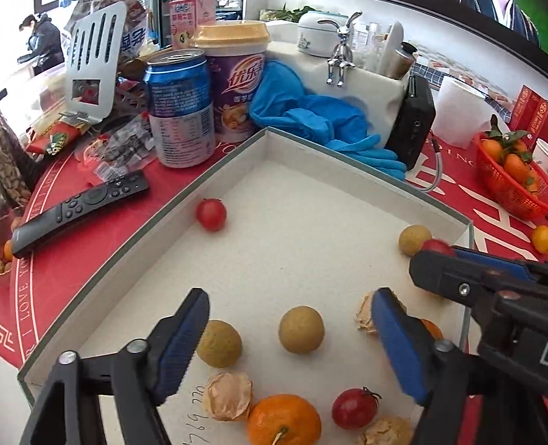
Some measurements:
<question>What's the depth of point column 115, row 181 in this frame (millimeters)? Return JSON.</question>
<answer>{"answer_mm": 215}</answer>
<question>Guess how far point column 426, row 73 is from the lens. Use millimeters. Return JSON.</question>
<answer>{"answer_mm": 1092}</answer>
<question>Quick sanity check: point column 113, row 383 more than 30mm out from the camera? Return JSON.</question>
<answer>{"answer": true}</answer>
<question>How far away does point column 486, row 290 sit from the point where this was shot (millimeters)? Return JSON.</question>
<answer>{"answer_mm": 69}</answer>
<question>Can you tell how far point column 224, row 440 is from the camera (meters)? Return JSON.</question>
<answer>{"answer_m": 0.103}</answer>
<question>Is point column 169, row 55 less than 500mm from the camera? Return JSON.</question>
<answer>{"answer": true}</answer>
